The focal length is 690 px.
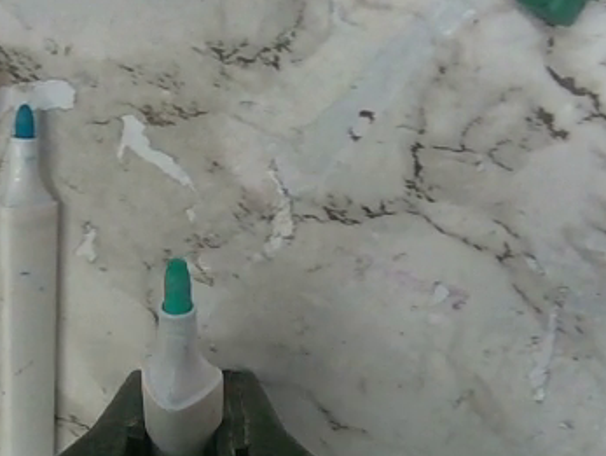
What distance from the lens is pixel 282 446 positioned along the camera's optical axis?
9.8 cm

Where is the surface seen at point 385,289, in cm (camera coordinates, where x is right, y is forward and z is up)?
(1.6, 13.7, -1.2)

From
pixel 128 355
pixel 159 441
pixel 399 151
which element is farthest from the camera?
pixel 128 355

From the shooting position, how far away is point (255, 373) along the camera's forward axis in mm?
147

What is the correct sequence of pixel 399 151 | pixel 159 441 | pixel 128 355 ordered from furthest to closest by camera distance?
pixel 128 355 → pixel 399 151 → pixel 159 441

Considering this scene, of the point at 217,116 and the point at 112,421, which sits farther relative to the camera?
the point at 217,116

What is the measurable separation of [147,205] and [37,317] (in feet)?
0.12

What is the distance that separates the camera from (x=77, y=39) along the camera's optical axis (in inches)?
5.31

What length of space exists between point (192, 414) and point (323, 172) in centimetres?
5.4

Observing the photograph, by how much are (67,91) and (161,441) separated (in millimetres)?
75

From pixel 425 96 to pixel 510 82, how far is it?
0.046 feet

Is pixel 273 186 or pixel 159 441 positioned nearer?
pixel 159 441

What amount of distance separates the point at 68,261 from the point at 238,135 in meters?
0.05

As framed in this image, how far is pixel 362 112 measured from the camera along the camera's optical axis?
12.9 cm

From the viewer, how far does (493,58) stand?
124 mm

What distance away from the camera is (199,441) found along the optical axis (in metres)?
0.10

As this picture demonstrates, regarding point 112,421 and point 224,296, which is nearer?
point 112,421

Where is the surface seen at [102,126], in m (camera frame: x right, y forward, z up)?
(-0.041, 0.138, 0.020)

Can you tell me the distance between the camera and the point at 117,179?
14.1 cm

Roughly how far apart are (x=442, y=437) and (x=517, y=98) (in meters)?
0.07

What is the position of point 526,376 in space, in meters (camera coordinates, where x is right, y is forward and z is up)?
(0.043, 0.137, -0.029)

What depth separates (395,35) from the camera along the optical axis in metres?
0.12

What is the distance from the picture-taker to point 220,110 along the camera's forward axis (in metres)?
0.13
